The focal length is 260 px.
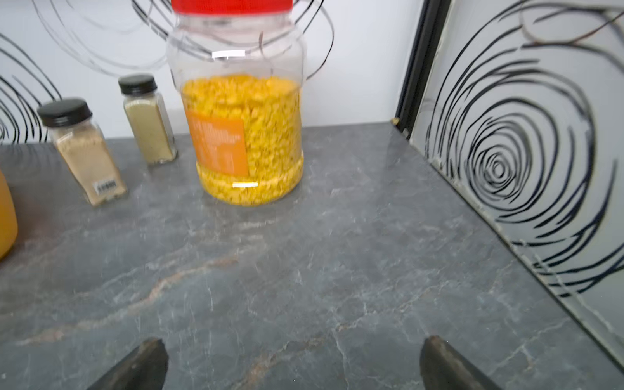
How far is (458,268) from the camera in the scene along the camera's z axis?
25.6cm

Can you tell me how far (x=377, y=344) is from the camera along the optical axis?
199mm

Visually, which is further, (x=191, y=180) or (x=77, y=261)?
(x=191, y=180)

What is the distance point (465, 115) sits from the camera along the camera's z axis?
40.9 cm

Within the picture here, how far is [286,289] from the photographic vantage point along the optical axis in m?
0.23

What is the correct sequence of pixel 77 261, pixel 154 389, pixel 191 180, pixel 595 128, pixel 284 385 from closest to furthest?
pixel 154 389 → pixel 284 385 → pixel 77 261 → pixel 595 128 → pixel 191 180

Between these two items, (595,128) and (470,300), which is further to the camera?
(595,128)

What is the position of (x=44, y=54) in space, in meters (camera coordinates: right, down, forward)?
(-0.418, -0.204, 0.378)

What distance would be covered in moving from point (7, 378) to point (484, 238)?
16.45 inches

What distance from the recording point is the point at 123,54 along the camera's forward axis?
1.306 ft

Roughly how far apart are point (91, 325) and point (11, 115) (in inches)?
18.17

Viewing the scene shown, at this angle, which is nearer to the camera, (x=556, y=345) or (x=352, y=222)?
(x=556, y=345)

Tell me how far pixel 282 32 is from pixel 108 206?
0.27 metres

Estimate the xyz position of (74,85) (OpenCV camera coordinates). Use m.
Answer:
(-0.397, -0.169, 0.408)

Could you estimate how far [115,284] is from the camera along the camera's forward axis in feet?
0.72

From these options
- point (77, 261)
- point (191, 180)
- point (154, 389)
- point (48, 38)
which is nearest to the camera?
point (154, 389)

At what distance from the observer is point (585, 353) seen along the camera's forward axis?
0.20 m

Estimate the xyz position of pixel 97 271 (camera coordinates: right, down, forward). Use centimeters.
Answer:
(-20.3, 6.7, 22.9)

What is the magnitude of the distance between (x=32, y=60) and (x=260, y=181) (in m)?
0.43

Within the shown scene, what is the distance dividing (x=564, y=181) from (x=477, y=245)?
0.11 m

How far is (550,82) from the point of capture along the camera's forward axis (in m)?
0.29

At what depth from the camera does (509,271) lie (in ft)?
0.84

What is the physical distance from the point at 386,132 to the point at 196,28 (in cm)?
34.2
